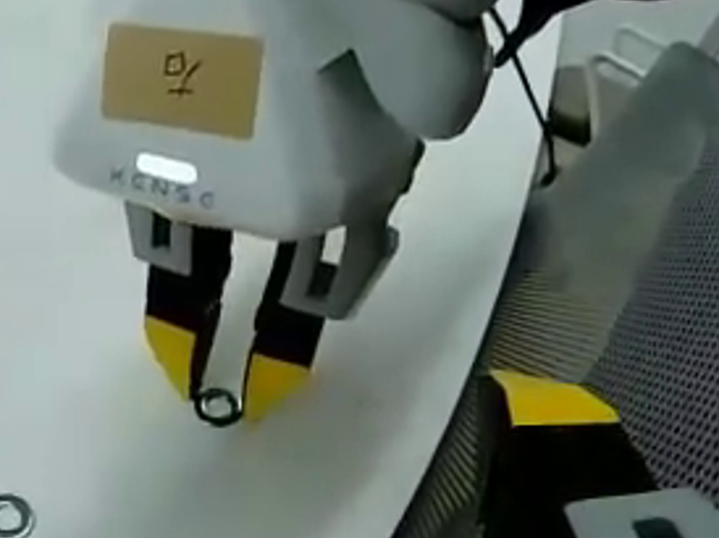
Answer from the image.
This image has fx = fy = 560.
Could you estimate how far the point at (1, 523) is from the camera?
15.4 cm
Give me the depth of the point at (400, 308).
28.8 cm
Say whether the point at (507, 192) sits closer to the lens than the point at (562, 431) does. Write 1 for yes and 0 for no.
0
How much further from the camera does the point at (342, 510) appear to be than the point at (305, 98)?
12.3 cm
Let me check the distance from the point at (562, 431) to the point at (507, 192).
32.0 cm
